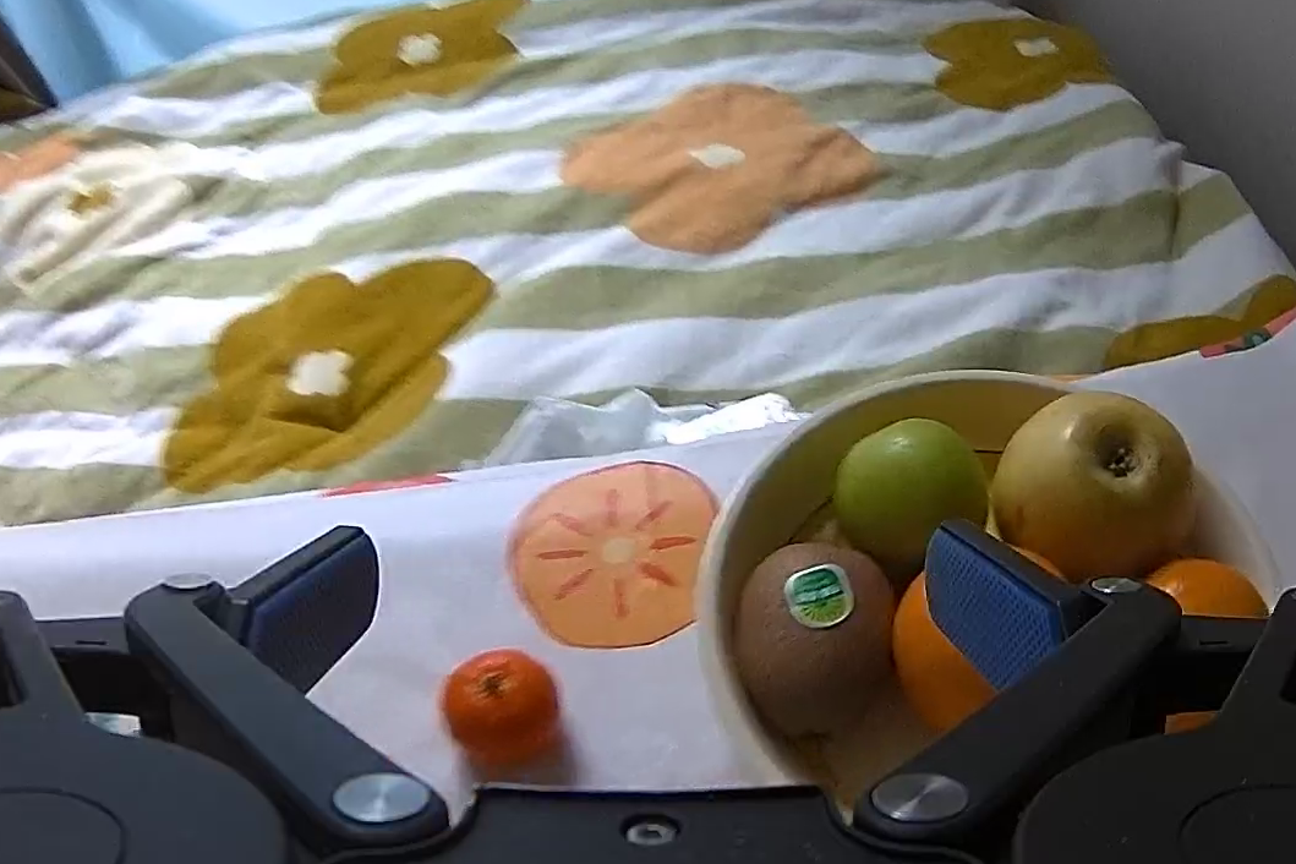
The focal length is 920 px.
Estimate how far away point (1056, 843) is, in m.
0.052
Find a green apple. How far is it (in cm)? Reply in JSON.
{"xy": [1092, 482], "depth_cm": 25.8}
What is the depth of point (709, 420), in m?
0.578
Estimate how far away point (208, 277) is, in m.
0.814
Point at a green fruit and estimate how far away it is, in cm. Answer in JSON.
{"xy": [914, 476], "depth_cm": 28.0}
